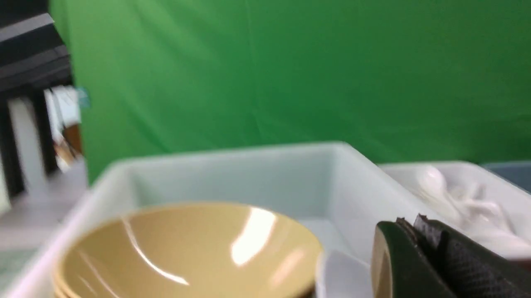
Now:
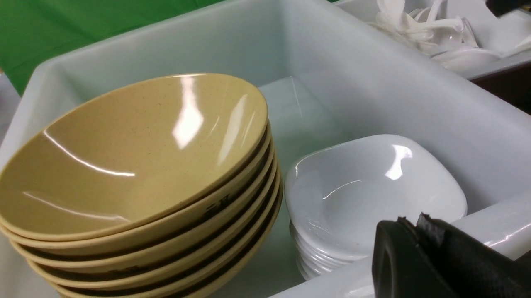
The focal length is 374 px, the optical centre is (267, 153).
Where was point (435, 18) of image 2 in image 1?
[473, 198]
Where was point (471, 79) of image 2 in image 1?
hidden
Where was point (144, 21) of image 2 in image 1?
[213, 148]
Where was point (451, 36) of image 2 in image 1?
[487, 218]
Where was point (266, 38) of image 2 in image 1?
[314, 182]
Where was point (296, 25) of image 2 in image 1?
[343, 178]
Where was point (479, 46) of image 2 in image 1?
[513, 233]
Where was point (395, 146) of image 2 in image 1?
out of view
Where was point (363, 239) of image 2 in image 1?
out of view
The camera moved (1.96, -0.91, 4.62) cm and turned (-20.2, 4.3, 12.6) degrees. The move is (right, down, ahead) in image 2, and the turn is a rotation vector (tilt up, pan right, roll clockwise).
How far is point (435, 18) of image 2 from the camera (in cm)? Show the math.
Same point in image 1: (473, 198)
Lens distortion: small
Without the rotation = (473, 198) rotated by (20.2, -4.3, -12.6) degrees = (435, 22)
Disparity in y = 22 - 18 = 4 px, too small to triangulate
Depth by eye ≈ 60.9 cm
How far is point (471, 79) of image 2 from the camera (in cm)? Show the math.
Same point in image 1: hidden, so can't triangulate
Depth by eye ≈ 42.0 cm
